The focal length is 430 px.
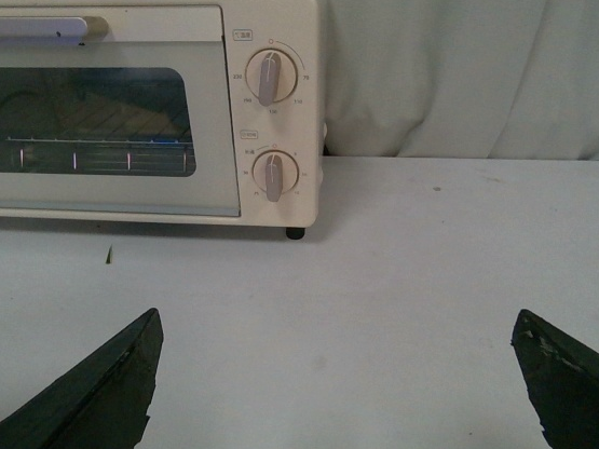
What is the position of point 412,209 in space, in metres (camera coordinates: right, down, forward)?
(0.116, -0.015, 0.444)

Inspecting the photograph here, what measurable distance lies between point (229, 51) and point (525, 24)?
336 mm

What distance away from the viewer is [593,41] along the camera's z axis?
1.499 feet

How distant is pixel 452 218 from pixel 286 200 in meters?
0.184

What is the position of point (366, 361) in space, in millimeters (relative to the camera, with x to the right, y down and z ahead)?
(43, 89, 279)

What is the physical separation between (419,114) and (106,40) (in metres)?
0.355

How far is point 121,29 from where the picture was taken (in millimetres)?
285

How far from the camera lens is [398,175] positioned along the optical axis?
20.16 inches

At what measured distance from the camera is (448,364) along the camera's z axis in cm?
27.8

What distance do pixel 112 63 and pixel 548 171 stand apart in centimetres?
49.3

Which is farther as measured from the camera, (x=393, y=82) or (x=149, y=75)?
(x=393, y=82)

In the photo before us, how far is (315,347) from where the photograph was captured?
289mm

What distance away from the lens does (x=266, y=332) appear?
0.299 metres

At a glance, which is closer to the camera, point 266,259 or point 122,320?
point 122,320

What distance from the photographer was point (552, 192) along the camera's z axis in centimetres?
47.7

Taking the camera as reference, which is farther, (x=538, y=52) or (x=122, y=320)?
(x=538, y=52)

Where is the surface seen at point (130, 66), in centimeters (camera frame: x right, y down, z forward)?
(-11.9, -11.1, 29.9)

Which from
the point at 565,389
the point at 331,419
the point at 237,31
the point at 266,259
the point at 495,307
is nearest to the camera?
the point at 565,389

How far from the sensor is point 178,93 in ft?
1.015

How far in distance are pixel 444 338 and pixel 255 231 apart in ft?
0.633

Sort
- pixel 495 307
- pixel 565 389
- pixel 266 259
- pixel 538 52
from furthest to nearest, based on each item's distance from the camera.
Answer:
1. pixel 538 52
2. pixel 266 259
3. pixel 495 307
4. pixel 565 389

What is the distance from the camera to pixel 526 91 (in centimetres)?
49.0

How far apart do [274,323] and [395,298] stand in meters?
0.095
